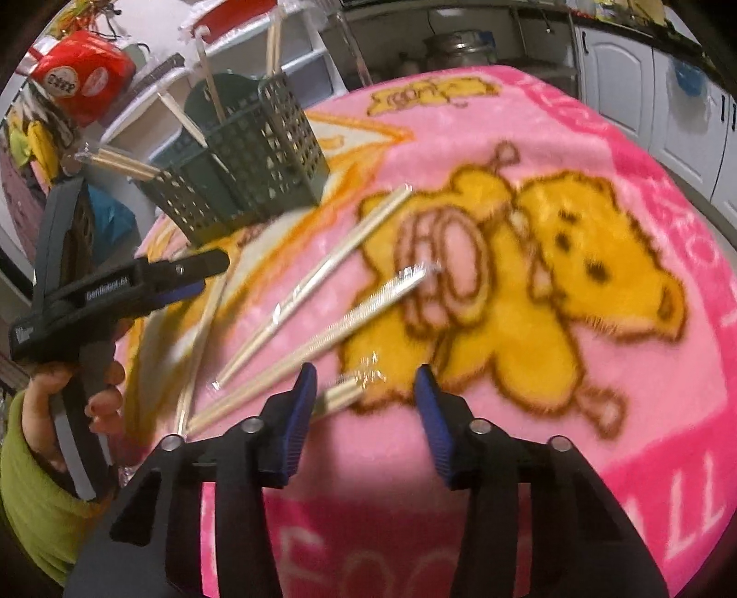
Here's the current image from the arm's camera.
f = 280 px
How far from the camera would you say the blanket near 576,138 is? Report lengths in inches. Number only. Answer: 6.1
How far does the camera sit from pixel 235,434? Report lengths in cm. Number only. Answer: 7.0
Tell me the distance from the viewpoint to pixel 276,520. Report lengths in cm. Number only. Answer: 10.0
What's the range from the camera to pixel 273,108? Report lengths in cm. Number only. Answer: 16.9
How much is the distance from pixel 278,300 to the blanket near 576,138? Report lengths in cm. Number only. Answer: 27.2
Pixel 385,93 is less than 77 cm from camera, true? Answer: Yep
